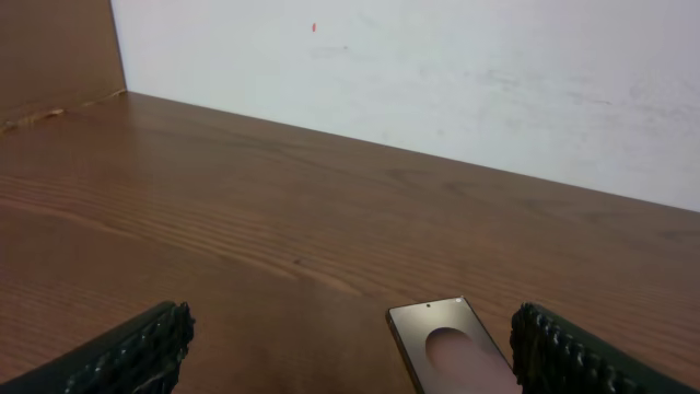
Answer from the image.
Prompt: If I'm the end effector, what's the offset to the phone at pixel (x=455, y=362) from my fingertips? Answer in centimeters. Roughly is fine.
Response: 8 centimetres right, 16 centimetres down and 11 centimetres forward

